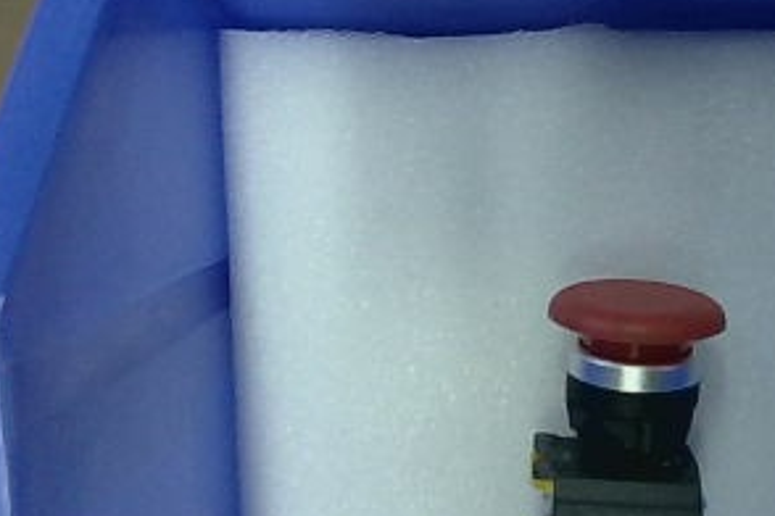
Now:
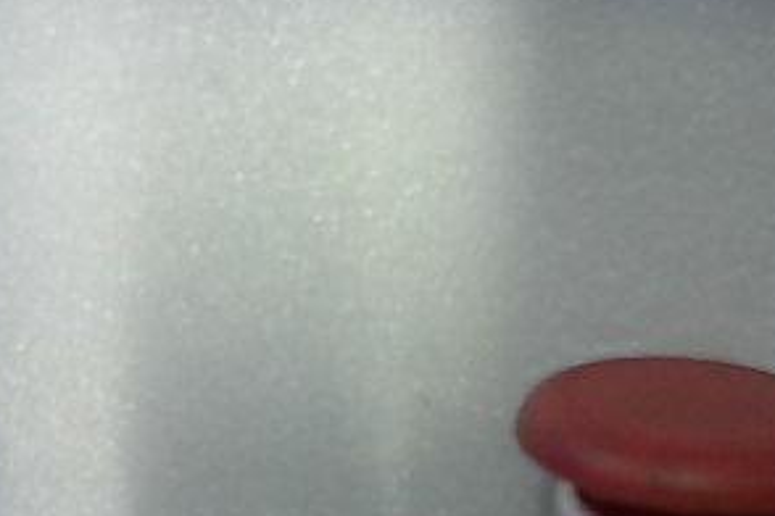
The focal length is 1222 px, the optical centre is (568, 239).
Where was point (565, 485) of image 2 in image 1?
[573, 337]
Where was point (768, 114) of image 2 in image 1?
[679, 150]
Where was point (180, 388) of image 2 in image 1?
[364, 299]
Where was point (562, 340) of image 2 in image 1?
[571, 272]
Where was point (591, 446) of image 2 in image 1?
[587, 315]
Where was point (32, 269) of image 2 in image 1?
[286, 235]
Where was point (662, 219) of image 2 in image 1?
[624, 206]
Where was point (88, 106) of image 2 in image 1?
[318, 148]
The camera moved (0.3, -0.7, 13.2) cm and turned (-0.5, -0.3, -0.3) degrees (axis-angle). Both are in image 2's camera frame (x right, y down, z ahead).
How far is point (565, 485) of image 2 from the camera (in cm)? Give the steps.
Match in image 1: (573, 337)
Lens distortion: small
Corrected for the turn = (573, 337) rotated by (0.5, 0.3, 0.3) degrees = (579, 326)
Shift in y = 326 - 485 = -159 px
Pixels from centre = 326 - 239 = 87 px
Depth = (focal length * move down - pixels from centre * move ahead) / shift = (1222 * (-0.7) - 87 * 13.2) / (-159) = (-855.4 - 1148.4) / (-159) = -2003.8 / (-159) = 12.6 cm
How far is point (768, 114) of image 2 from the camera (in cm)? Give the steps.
Match in image 1: (679, 150)
Lens distortion: small
Corrected for the turn = (679, 150) rotated by (0.5, 0.3, 0.3) degrees = (686, 140)
Shift in x = 686 - 768 = -82 px
Pixels from centre = 686 - 568 = 118 px
Depth = (focal length * move right - pixels from centre * move ahead) / shift = (1222 * 0.3 - 118 * 13.2) / (-82) = (366.6 - 1557.6) / (-82) = -1191 / (-82) = 14.5 cm
